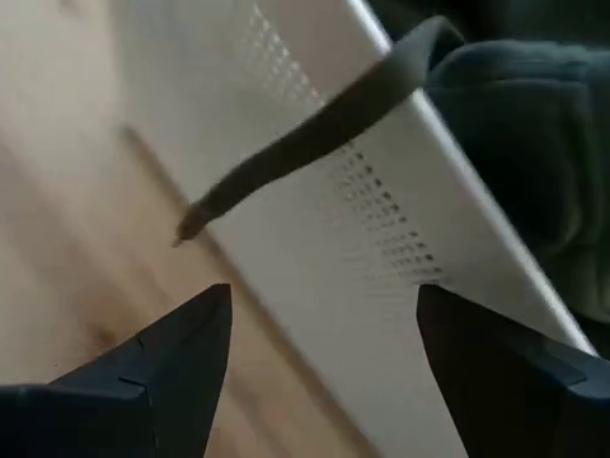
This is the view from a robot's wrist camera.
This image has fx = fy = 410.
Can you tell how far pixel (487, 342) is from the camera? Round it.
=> about 8 cm
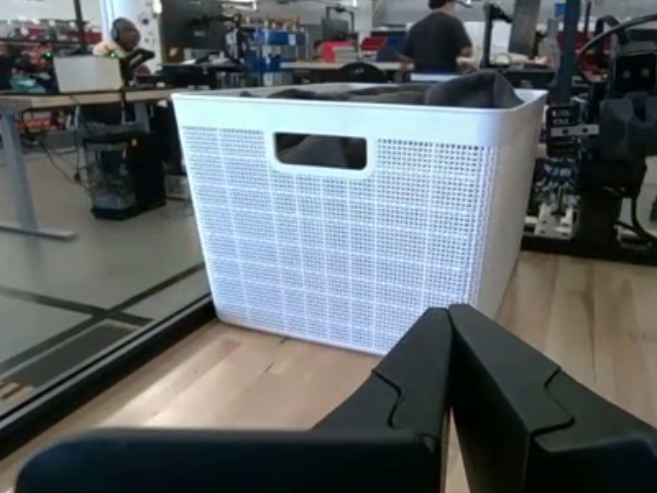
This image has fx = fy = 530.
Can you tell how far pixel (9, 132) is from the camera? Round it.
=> about 373 cm
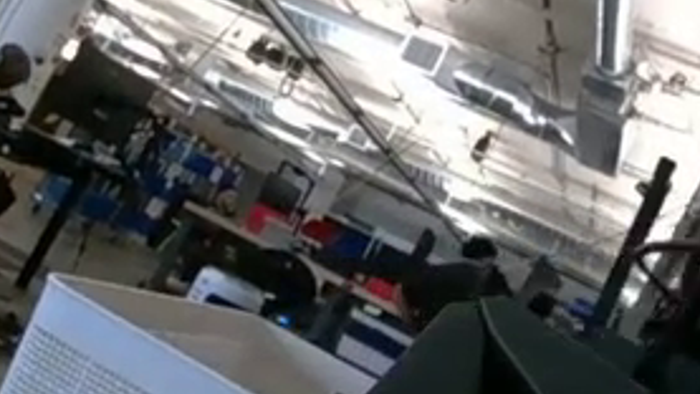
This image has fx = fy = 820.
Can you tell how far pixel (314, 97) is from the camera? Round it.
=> about 569 cm
